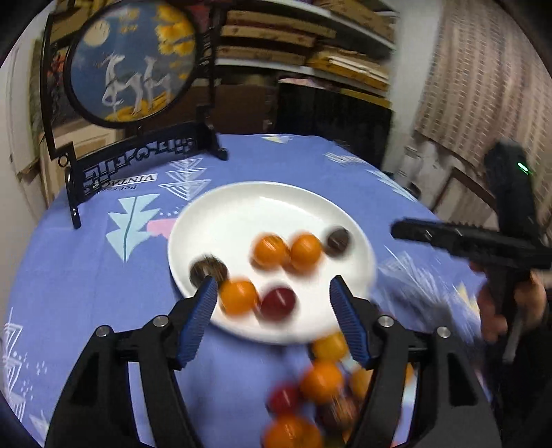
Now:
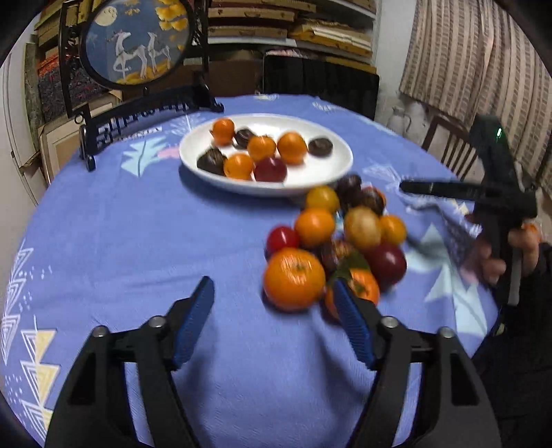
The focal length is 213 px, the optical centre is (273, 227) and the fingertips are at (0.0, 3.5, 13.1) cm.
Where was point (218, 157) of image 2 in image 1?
[215, 273]
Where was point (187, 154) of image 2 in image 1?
[177, 253]
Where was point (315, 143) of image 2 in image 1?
[332, 241]
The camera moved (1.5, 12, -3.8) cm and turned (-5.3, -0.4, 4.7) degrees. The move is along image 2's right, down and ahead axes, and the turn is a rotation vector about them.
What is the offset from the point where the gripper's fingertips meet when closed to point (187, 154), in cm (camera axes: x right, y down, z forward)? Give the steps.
Same point in image 1: (177, 253)
Lens distortion: too large to triangulate
Depth by eye ≈ 26.8 cm
Right of the camera ≈ -12.1 cm
Down from the camera ≈ -10.2 cm
From the fingertips = (right, down, depth) - fingertips = (-12.1, -10.2, 26.8) - (0.0, 3.5, 13.1) = (-12.1, -13.7, 13.7) cm
Between the fingers? no
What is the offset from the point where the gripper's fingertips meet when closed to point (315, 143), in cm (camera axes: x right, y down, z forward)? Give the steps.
Same point in image 1: (332, 241)
Lens distortion: too large to triangulate
Depth by eye ≈ 31.6 cm
Right of the camera ≈ 6.7 cm
Down from the camera ≈ -13.3 cm
From the fingertips = (right, down, depth) - fingertips = (6.7, -13.3, 31.6) - (0.0, 3.5, 13.1) = (6.7, -16.8, 18.5) cm
Between the fingers? no
